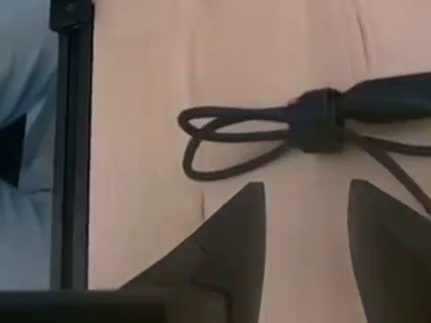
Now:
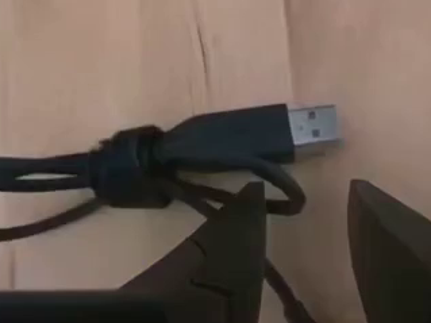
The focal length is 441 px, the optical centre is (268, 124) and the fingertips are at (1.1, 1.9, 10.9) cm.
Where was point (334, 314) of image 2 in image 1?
out of view
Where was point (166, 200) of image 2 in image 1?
[342, 148]
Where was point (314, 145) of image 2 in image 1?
out of view
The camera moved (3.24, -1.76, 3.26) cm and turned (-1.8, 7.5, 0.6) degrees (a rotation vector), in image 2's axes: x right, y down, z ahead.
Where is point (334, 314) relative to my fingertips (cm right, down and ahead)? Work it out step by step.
Match in image 1: out of view, so can't triangulate
Depth ≈ 11.6 cm
Right of the camera = (x - centre x) · depth / focal length = (334 - 268) · 11.6 / 441 = 1.7 cm
Down from the camera = (y - centre y) · depth / focal length = (314 - 124) · 11.6 / 441 = 5.0 cm
Offset = (right, down, depth) - fingertips = (1.7, 5.0, 11.6) - (1.1, 1.9, 10.9) = (0.6, 3.1, 0.7) cm
If I closed now, would that point be between the fingertips? no
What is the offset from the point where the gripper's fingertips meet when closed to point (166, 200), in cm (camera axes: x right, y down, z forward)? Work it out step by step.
Match in image 1: (342, 148)
Lens distortion: small
Without the rotation = (342, 148) rotated by (1.8, -7.5, -0.6) degrees = (284, 133)
Parallax in x = 284 - 166 = 118 px
Pixels from centre = 284 - 268 = 16 px
Depth = (focal length · move right - pixels from centre · move ahead) / parallax = (441 · 3.24 - 16 · 3.26) / 118 = (1428.84 - 52.16) / 118 = 1376.68 / 118 = 11.7 cm
Right of the camera = (x - centre x) · depth / focal length = (166 - 268) · 11.7 / 441 = -2.7 cm
Down from the camera = (y - centre y) · depth / focal length = (200 - 124) · 11.7 / 441 = 2.0 cm
Offset = (right, down, depth) - fingertips = (-2.7, 2.0, 11.7) - (1.1, 1.9, 10.9) = (-3.8, 0.1, 0.8) cm
If I closed now, would that point be between the fingertips? maybe
